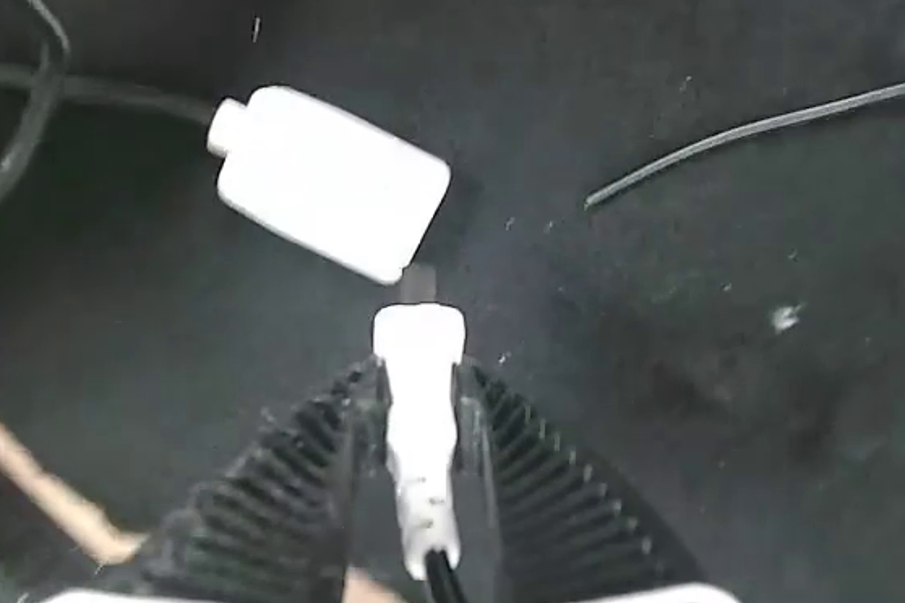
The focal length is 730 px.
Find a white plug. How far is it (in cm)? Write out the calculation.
Position in the image: (326, 180)
Endpoints: (213, 123), (425, 229)
Size in the image = √((425 - 213)² + (229 - 123)²) = 237 px
Physical size ≈ 5.7 cm
Distance from the camera = focal length × physical size / size in the image = 730 × 5.7 / 237 = 17.6 cm
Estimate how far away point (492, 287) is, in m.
0.200
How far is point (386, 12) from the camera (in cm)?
18.0
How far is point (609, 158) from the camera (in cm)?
19.1
